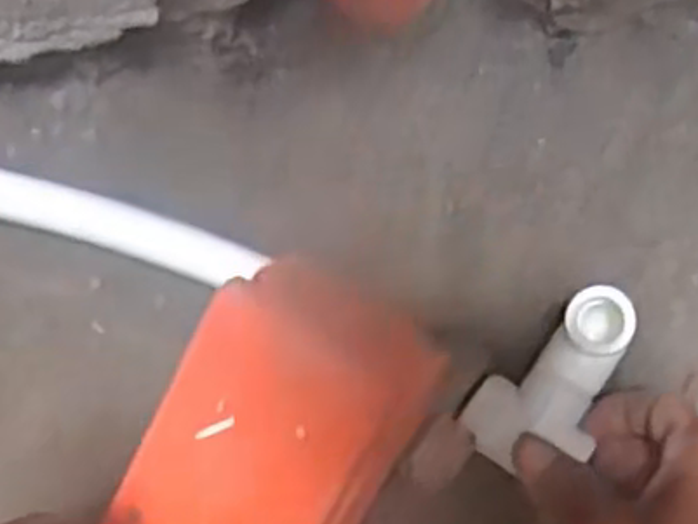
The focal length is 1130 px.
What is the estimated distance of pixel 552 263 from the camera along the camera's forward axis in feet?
1.608

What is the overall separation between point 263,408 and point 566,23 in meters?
0.296

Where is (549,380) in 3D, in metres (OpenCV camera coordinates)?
(0.082, 0.048, 0.454)

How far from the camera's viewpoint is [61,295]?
21.10 inches

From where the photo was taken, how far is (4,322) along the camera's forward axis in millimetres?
540

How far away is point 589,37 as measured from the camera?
0.499 m

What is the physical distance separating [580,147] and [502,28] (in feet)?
0.212

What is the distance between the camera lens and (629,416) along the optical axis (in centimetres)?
45.5

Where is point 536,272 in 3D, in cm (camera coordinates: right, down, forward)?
(8.3, 0.5, 48.9)

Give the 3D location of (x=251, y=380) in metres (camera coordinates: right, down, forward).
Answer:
(-0.022, 0.028, 0.270)

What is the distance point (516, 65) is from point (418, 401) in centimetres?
25.4

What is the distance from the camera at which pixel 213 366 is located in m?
0.274

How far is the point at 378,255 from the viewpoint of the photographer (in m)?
0.490

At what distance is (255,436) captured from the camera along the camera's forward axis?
0.271 meters

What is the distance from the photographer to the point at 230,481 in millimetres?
277
